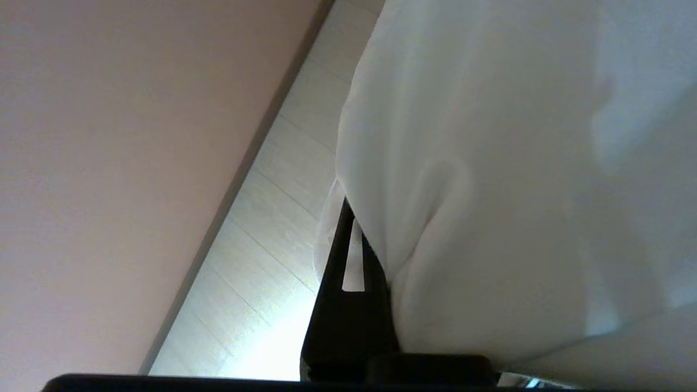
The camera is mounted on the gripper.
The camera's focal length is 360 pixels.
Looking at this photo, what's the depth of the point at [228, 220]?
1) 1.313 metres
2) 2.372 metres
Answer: 1)
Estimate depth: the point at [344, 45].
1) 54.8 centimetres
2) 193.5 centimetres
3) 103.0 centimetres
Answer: 3)
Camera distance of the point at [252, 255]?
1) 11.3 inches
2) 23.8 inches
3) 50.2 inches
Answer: 3)
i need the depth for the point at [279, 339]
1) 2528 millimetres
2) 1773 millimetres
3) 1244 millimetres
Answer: 3)
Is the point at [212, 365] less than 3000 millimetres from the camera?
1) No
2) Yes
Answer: 2)
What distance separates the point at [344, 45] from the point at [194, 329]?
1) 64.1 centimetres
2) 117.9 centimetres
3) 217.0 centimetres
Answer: 2)
